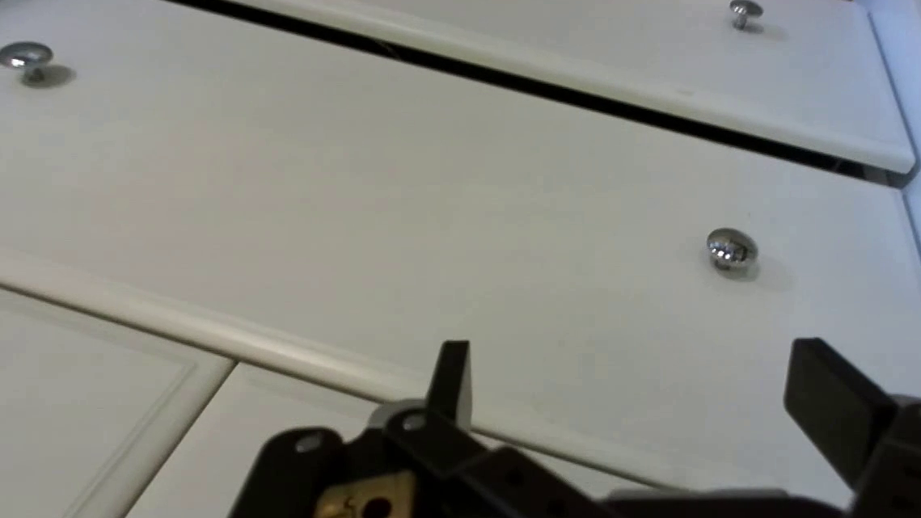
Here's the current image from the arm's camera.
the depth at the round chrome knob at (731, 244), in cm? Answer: Close to 35.9 centimeters.
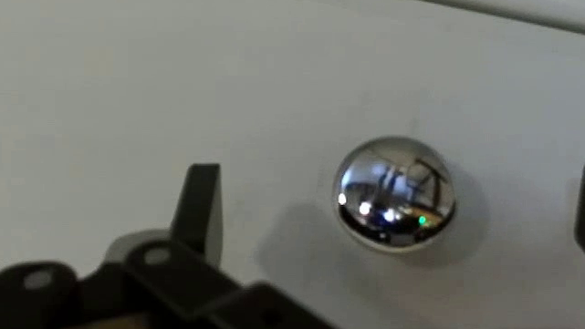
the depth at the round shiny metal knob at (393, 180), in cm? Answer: Close to 17.0 centimeters.
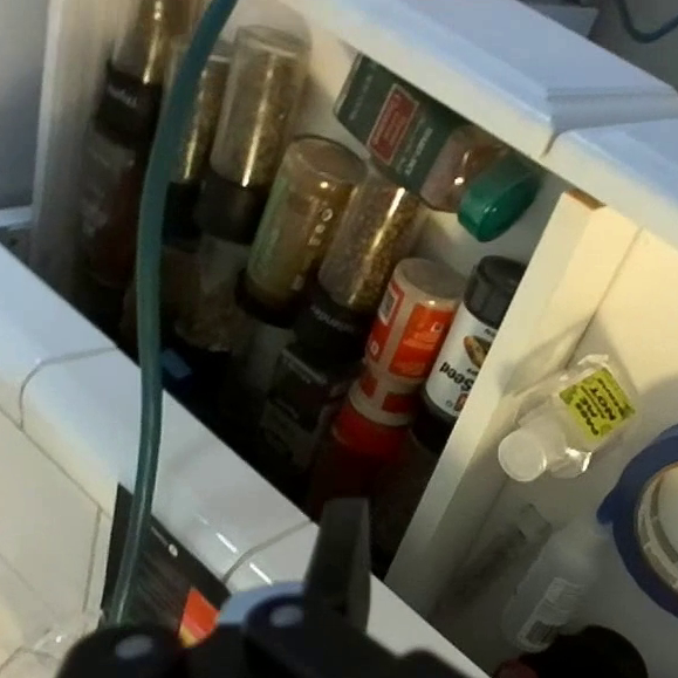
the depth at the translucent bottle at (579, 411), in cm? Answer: Close to 40.0 centimeters.
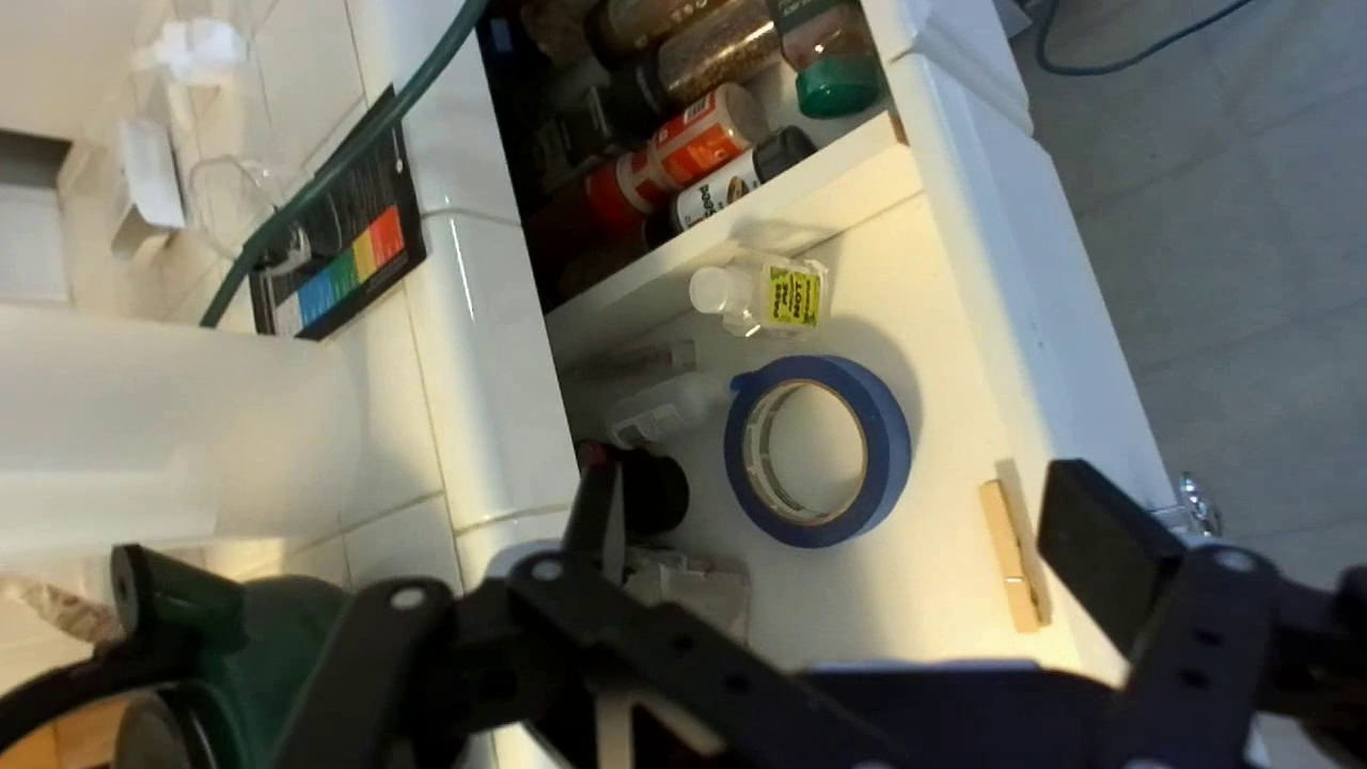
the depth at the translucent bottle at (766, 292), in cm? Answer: Close to 39.9 centimeters.
